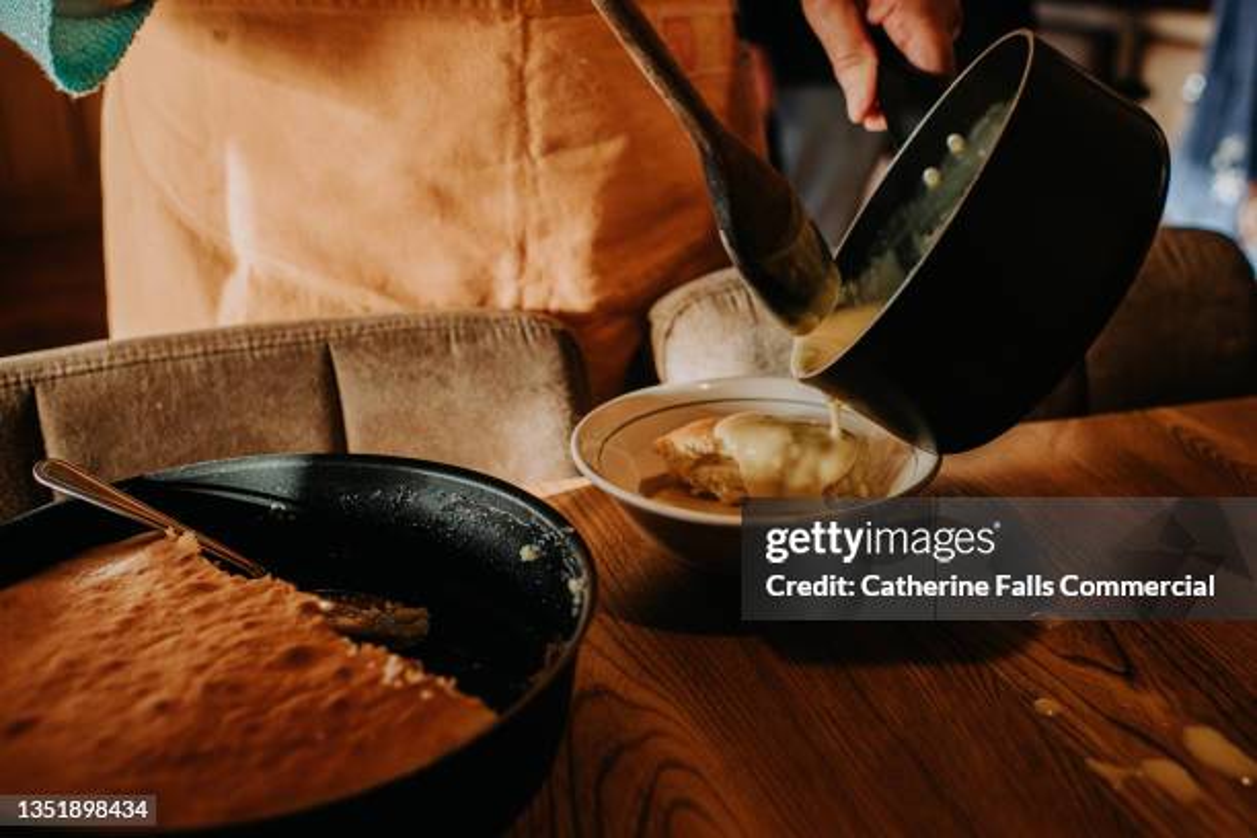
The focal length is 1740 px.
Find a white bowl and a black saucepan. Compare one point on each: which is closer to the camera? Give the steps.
White bowl: pixel (682, 403), depth ≈ 88.3 cm
Black saucepan: pixel (1003, 249), depth ≈ 66.8 cm
Depths: 66.8 < 88.3
Closer: black saucepan
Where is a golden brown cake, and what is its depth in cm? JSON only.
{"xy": [763, 459], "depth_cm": 79.5}
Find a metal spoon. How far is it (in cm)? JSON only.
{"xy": [337, 604], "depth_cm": 73.5}
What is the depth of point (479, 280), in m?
1.105
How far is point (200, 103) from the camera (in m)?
1.073
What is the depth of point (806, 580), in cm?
76.9
